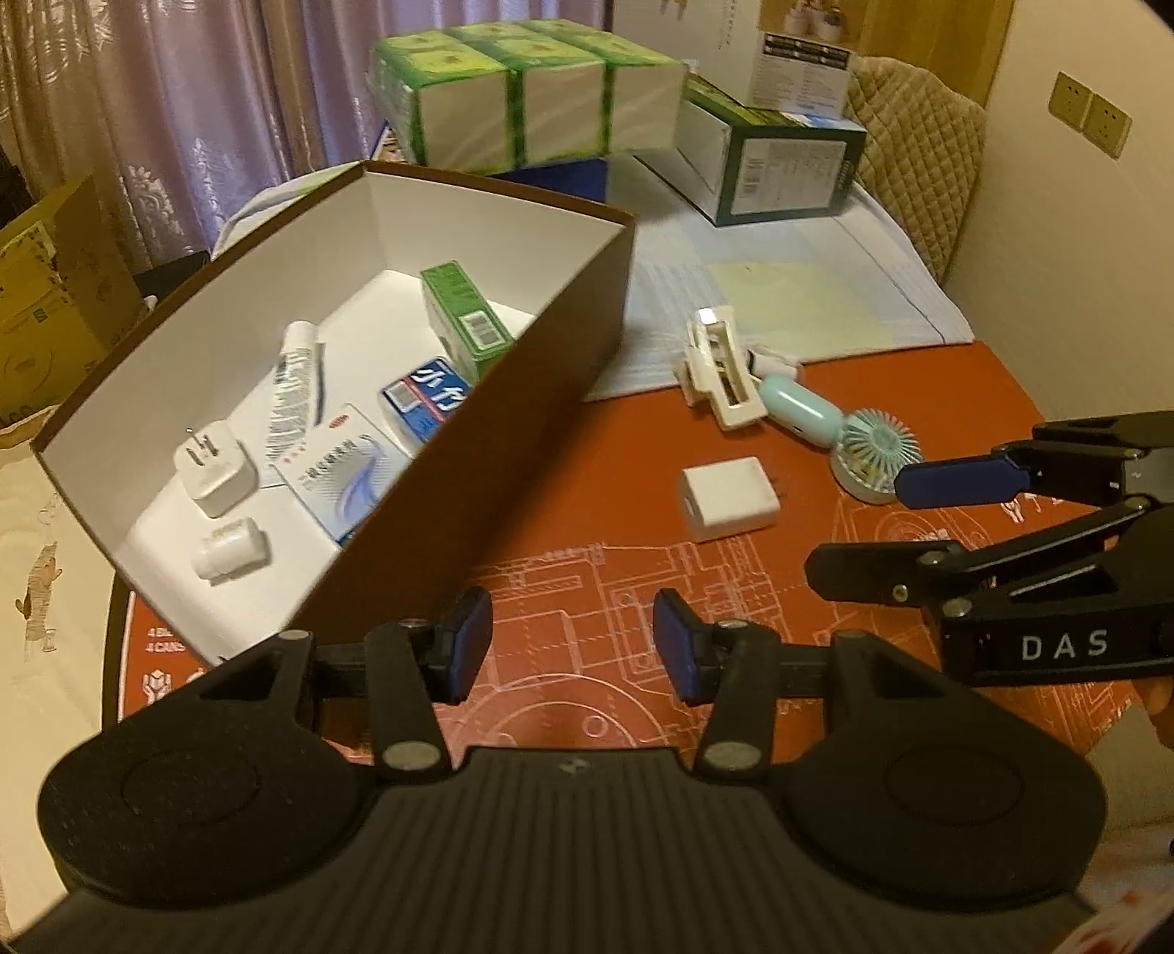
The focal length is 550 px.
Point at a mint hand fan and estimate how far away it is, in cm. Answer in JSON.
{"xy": [844, 434], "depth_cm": 33.9}
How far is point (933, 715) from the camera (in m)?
0.059
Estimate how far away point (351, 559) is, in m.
0.183
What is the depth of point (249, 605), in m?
0.280
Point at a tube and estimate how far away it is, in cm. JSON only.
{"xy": [294, 390], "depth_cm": 36.1}
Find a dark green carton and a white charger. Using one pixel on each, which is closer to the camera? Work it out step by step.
Dark green carton: at (778, 169), depth ≈ 49.1 cm
White charger: at (728, 497), depth ≈ 31.0 cm
Compare the depths: 31.0 < 49.1
Closer to the camera: white charger
